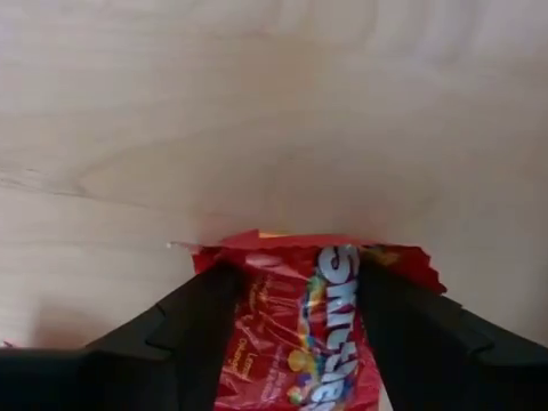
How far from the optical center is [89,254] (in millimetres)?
86

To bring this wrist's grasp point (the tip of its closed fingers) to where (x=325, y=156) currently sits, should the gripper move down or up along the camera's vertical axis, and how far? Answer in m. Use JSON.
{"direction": "up", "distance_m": 0.030}

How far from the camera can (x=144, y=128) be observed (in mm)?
76

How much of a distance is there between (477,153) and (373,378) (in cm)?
6.6

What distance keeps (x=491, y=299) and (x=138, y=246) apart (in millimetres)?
92

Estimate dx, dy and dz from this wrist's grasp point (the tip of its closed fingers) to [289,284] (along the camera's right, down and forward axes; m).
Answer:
(-0.002, 0.000, -0.017)

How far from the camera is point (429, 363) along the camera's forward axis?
7.0 centimetres

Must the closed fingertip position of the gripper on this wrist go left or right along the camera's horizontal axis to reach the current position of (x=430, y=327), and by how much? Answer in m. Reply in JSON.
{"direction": "right", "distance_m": 0.023}

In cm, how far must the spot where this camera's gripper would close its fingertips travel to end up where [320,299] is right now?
1.8

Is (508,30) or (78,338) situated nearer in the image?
(508,30)

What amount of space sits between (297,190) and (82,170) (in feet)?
0.155

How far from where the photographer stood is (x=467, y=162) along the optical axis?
0.276ft

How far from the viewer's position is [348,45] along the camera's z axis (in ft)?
0.240

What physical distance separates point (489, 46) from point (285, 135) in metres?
0.044

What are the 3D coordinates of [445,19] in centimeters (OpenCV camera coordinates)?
(3.3, -3.6, 7.3)

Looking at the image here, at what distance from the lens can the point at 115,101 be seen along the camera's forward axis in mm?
74

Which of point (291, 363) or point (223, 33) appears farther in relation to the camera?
point (291, 363)

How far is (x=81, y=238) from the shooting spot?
8.4 centimetres

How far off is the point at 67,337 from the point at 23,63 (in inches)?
2.67

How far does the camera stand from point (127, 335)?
0.060 meters

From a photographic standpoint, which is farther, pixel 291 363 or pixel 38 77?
pixel 291 363

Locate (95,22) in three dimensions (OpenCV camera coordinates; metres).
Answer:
(-0.034, -0.035, 0.068)

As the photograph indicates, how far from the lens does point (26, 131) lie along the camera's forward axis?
75 millimetres

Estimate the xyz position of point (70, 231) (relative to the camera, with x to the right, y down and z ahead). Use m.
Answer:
(-0.047, 0.006, 0.083)

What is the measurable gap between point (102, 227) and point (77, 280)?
0.65 inches
